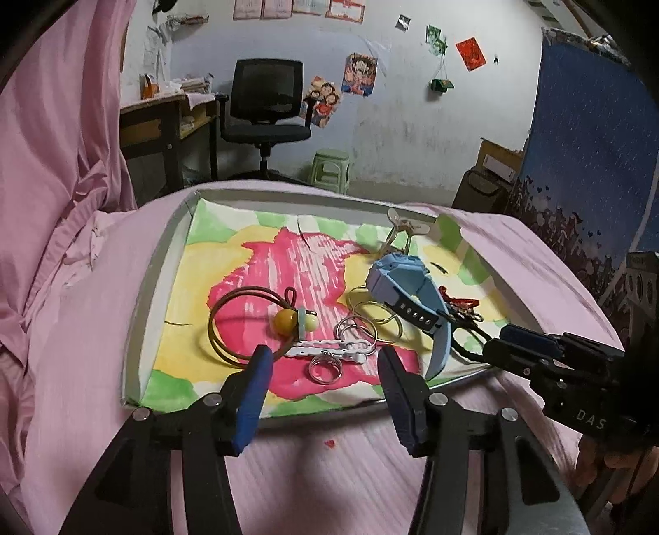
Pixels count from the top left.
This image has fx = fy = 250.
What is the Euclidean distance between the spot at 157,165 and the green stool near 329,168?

1194 mm

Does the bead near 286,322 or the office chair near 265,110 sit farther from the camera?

the office chair

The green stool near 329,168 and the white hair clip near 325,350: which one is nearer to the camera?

the white hair clip

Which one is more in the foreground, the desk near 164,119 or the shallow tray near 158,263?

the shallow tray

